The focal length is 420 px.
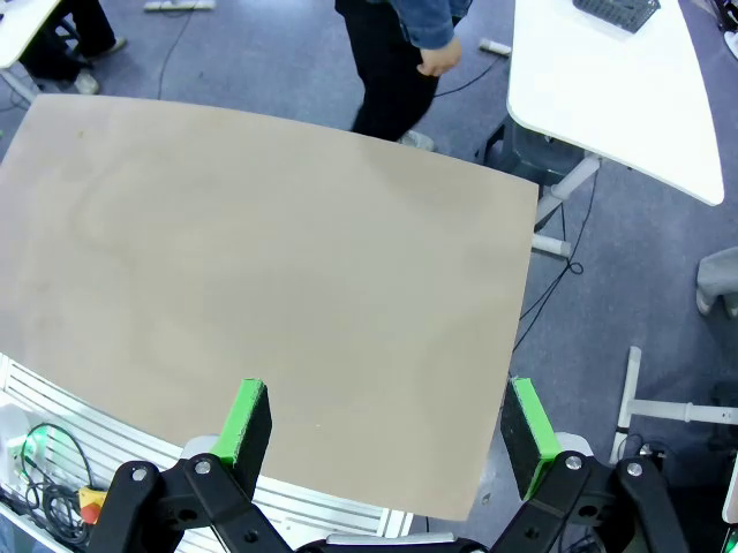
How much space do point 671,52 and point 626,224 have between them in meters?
0.985

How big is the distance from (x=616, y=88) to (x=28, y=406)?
1.574 m

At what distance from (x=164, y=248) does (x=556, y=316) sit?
4.773 feet

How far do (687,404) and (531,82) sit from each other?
1131 mm

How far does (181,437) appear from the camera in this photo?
608mm

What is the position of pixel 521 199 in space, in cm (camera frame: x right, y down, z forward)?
(26.8, -15.3, 70.3)

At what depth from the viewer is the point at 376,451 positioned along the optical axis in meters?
0.616

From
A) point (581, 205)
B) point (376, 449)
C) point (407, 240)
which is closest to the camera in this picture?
point (376, 449)

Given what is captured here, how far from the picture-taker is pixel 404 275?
66.8cm

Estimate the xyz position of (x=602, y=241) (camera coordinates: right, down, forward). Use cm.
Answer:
(102.0, -19.6, 164.9)

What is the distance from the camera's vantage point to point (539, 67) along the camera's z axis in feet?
2.536

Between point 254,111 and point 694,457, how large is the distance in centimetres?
262.1

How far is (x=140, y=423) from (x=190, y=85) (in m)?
1.710

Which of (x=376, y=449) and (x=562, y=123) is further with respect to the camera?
(x=562, y=123)

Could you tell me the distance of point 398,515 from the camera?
71.6cm

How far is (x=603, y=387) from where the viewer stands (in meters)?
1.530

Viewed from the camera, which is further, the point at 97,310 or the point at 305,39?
the point at 305,39

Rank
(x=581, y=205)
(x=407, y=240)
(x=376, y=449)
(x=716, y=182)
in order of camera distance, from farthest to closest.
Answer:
1. (x=581, y=205)
2. (x=716, y=182)
3. (x=407, y=240)
4. (x=376, y=449)

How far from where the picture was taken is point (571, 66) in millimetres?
780

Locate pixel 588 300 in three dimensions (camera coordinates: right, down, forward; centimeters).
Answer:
(91.4, 6.0, 160.0)

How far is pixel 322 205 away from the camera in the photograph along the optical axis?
0.686 meters

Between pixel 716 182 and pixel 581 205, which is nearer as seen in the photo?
pixel 716 182

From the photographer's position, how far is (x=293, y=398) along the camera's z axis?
24.69 inches
